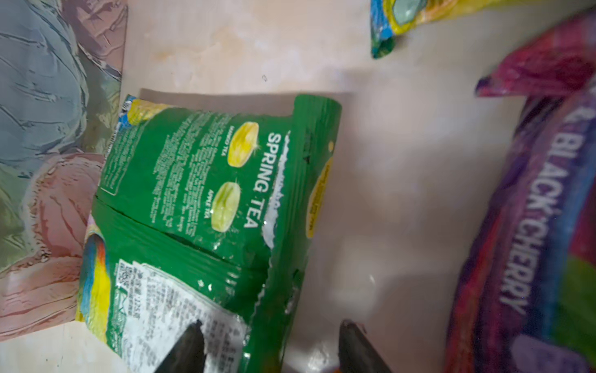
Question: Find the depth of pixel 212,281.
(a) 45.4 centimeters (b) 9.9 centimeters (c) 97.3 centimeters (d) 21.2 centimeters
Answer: b

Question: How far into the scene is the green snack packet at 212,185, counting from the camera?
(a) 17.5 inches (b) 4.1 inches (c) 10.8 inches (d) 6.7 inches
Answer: b

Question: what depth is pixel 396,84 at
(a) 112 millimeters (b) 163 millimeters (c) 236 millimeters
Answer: a

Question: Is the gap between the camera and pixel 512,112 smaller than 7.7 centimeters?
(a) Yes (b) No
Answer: b

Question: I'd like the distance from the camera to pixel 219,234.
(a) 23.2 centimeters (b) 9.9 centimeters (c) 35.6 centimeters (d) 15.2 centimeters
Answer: b

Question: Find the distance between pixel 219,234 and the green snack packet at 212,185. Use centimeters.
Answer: 1.8 centimeters

